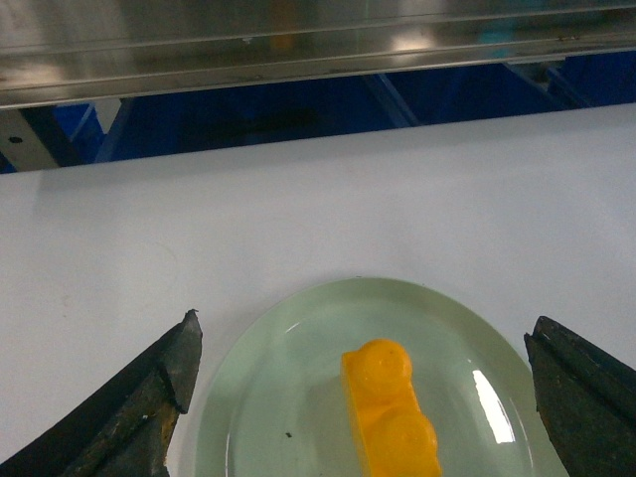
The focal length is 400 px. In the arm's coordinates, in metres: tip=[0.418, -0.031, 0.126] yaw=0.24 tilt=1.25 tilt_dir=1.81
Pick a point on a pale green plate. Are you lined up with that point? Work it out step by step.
Pale green plate: at (268, 398)
Going straight down, the gripper lands at: (349, 445)
Offset right in the image ≈ -0.042 m
Offset up in the image ≈ 0.033 m
Image right, in the arm's axes = (cos(yaw), sin(yaw)) = (cos(0.24), sin(0.24)) = (0.971, 0.238)
Image up, in the arm's axes = (-sin(yaw), cos(yaw)) = (-0.238, 0.971)
Move = offset right × image right + offset up × image up = -0.042 × (0.971, 0.238) + 0.033 × (-0.238, 0.971) = (-0.049, 0.022) m
Target = tip + move = (0.418, -0.031) + (-0.049, 0.022) = (0.369, -0.009) m
Length of the move = √((-0.049)² + 0.022²) = 0.054 m
Lined up (within 0.02 m)? 0.054 ≥ 0.02, so no
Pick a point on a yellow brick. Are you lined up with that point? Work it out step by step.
Yellow brick: at (390, 417)
Going straight down, the gripper lands at: (349, 445)
Offset right in the image ≈ 0.017 m
Offset up in the image ≈ 0.006 m
Image right, in the arm's axes = (cos(yaw), sin(yaw)) = (cos(0.24), sin(0.24)) = (0.971, 0.238)
Image up, in the arm's axes = (-sin(yaw), cos(yaw)) = (-0.238, 0.971)
Move = offset right × image right + offset up × image up = 0.017 × (0.971, 0.238) + 0.006 × (-0.238, 0.971) = (0.015, 0.010) m
Target = tip + move = (0.418, -0.031) + (0.015, 0.010) = (0.433, -0.021) m
Length of the move = √(0.015² + 0.010²) = 0.018 m
Lined up (within 0.02 m)? 0.018 < 0.02, so yes
